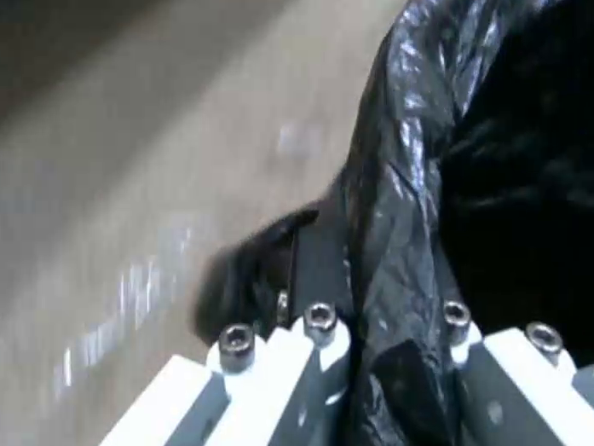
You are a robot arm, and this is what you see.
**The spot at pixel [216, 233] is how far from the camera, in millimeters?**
503 mm

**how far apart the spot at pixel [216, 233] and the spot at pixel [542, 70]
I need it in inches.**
15.7 in

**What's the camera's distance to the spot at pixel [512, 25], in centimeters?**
13.5 cm

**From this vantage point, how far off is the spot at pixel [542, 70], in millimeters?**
159 mm

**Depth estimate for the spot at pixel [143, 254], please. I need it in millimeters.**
482 mm

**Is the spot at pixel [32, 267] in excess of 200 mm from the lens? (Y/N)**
Y

